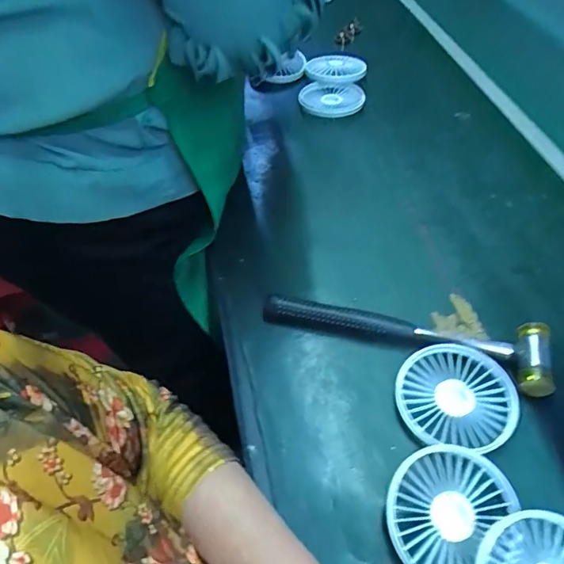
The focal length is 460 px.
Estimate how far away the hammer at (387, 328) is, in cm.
41.2
